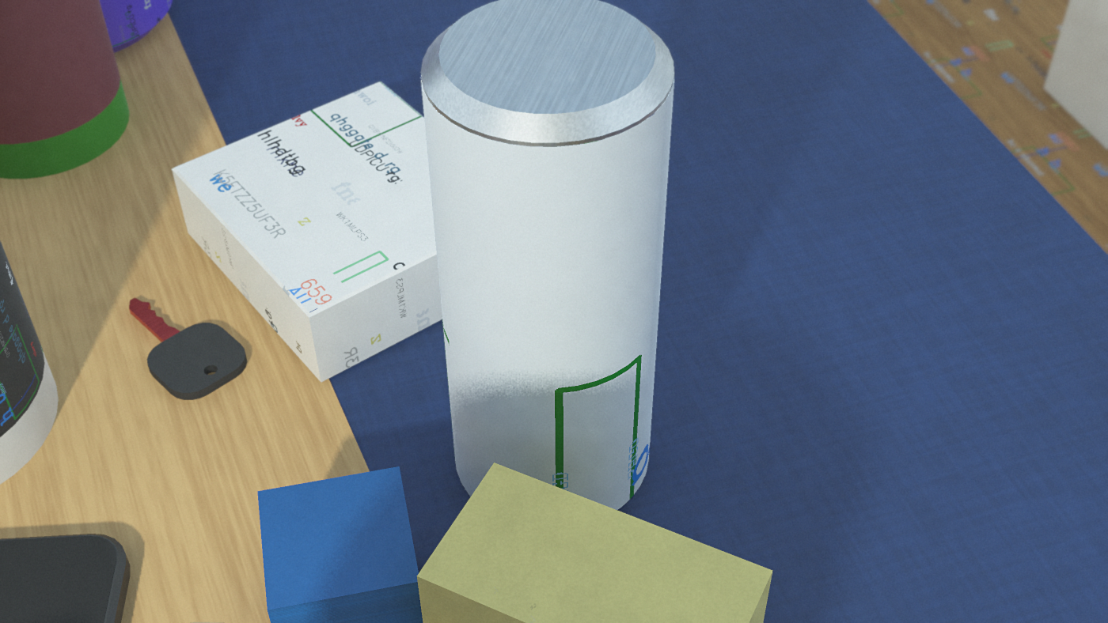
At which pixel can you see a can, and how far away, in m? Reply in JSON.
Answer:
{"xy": [550, 237], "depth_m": 0.279}

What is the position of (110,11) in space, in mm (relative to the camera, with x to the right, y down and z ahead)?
(-166, -112, 502)

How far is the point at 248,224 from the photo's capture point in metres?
0.401

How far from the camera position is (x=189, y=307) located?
1.366ft

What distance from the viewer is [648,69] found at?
273 millimetres

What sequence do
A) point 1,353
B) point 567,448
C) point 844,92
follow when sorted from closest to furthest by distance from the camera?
point 567,448 → point 1,353 → point 844,92

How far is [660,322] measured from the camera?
16.19 inches

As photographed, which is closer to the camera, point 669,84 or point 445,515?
point 669,84

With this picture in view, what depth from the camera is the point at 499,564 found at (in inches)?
11.52

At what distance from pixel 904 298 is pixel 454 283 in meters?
0.175

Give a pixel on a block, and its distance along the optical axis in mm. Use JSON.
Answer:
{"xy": [339, 551], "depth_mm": 309}

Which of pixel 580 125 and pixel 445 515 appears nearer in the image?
pixel 580 125

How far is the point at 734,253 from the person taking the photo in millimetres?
434

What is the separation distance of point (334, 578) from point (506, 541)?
4.1 centimetres

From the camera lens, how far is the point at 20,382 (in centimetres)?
36.1

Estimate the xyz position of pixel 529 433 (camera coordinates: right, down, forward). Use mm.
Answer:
(-6, 29, 323)

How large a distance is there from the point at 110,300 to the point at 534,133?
0.686ft

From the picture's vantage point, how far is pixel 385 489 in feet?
1.055

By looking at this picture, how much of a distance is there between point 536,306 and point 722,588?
0.073m
